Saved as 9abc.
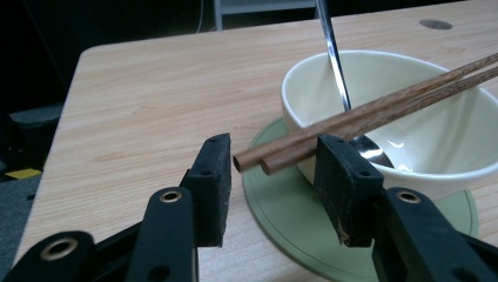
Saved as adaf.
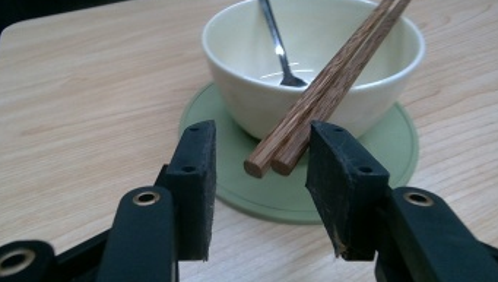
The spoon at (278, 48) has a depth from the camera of 0.21 meters.
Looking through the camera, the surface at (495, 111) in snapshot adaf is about 0.24 meters away.
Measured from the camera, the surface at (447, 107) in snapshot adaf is 0.24 meters away.
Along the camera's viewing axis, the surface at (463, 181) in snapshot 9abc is 0.11 meters out.
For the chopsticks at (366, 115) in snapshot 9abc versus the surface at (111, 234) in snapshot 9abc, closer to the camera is the chopsticks at (366, 115) in snapshot 9abc.
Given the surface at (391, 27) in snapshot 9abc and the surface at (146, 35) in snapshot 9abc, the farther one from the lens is the surface at (146, 35) in snapshot 9abc.
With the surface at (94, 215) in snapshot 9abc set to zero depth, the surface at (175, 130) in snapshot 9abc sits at 0.06 meters.
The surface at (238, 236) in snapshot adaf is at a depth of 0.17 meters.
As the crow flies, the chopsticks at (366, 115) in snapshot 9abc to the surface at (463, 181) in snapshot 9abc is 0.05 meters.
